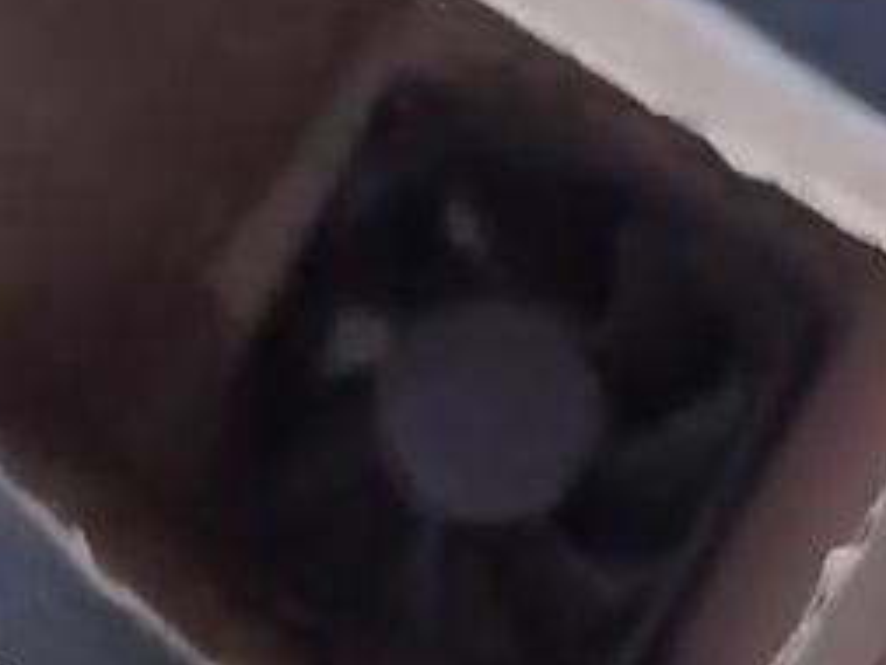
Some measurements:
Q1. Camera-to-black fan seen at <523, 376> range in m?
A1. 0.35 metres

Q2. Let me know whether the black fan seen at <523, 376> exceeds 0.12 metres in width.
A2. nope

